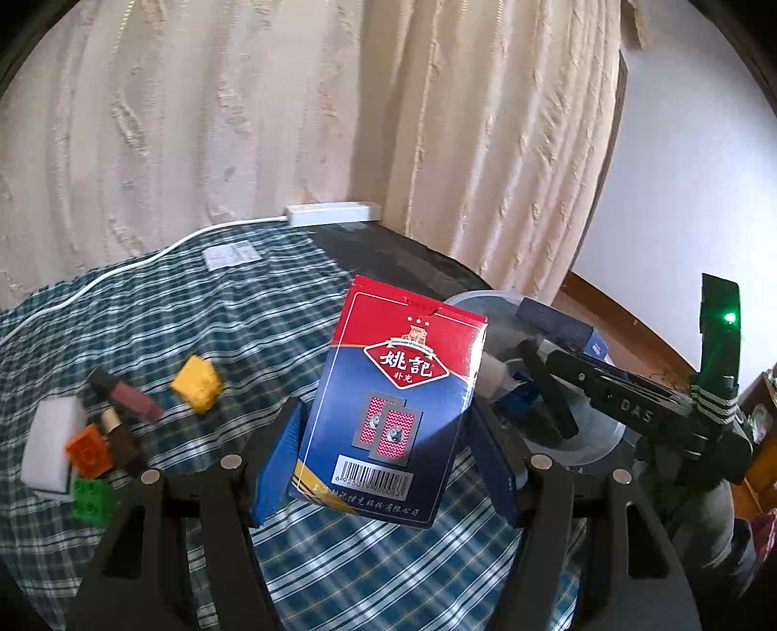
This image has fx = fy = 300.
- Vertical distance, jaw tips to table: 85 mm
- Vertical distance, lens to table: 193 mm
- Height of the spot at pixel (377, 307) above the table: 127 mm
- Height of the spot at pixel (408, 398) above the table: 108 mm
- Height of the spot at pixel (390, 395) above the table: 109 mm
